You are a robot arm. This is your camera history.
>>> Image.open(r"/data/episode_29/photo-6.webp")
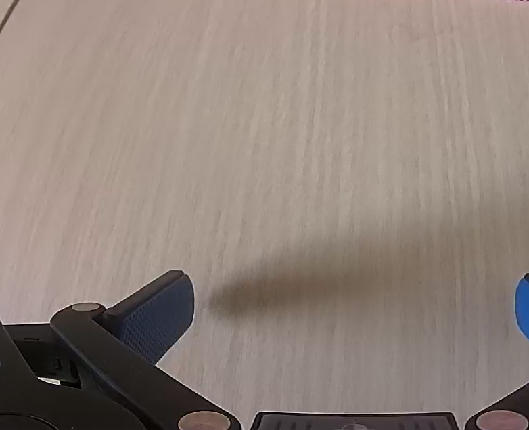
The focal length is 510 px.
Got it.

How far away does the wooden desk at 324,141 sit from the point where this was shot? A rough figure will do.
The wooden desk at 324,141 has a depth from the camera of 8 inches.
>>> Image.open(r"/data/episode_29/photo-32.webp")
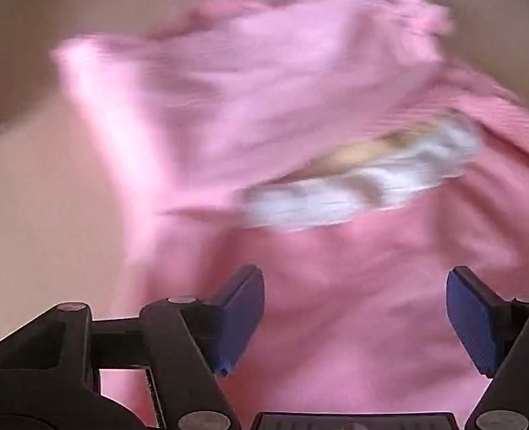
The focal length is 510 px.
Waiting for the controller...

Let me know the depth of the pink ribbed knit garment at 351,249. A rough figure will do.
The camera is separated from the pink ribbed knit garment at 351,249 by 10 inches.
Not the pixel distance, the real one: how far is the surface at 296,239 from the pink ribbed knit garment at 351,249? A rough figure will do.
The 3D distance between the surface at 296,239 and the pink ribbed knit garment at 351,249 comes to 1 inch.
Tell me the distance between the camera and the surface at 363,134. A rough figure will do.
The camera is separated from the surface at 363,134 by 11 inches.
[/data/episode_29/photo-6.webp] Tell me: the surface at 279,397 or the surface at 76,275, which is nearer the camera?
Comparing how far the surface at 279,397 and the surface at 76,275 are from the camera, the nearer is the surface at 279,397.
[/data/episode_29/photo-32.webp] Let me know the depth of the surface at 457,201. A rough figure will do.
Relative to the camera, the surface at 457,201 sits at a depth of 10 inches.
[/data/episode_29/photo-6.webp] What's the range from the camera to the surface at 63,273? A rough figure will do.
The estimated depth of the surface at 63,273 from the camera is 7 inches.
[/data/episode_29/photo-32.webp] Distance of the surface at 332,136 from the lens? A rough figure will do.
The surface at 332,136 has a depth from the camera of 11 inches.
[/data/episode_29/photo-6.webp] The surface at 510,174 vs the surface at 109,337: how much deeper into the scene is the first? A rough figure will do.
Along the optical axis, the surface at 510,174 lies beyond the surface at 109,337 by 3 inches.
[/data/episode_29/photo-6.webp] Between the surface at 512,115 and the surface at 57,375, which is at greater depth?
From the camera's viewpoint, the farther of the surface at 512,115 and the surface at 57,375 is the surface at 512,115.
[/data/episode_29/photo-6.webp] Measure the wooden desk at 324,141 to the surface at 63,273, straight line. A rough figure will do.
Going straight from the wooden desk at 324,141 to the surface at 63,273 covers 5 inches.
